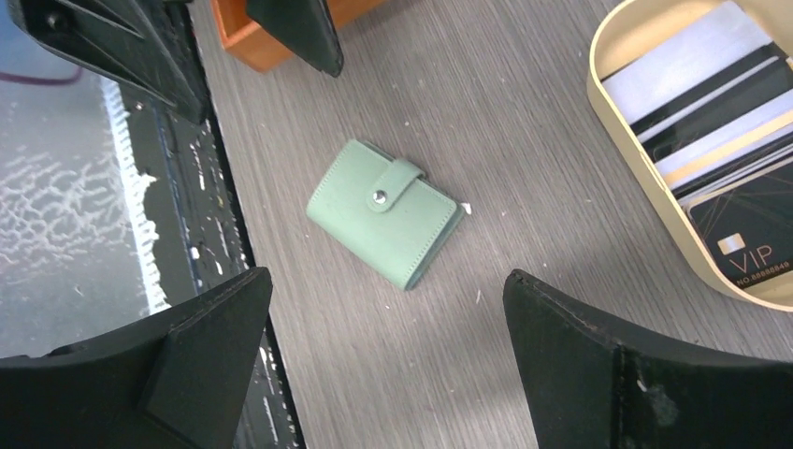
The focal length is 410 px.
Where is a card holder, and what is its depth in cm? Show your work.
Location: (375, 206)
Opposite edges: (352, 252), (416, 166)
Size in the image = sqrt((416 - 352)^2 + (252 - 166)^2) = 107 px
True size ≈ 8.0 cm
Depth = focal length * true size / size in the image = 410 * 8.0 / 107 = 30.7 cm
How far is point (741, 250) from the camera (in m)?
0.21
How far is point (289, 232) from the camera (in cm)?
35.1
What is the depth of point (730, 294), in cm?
21.1
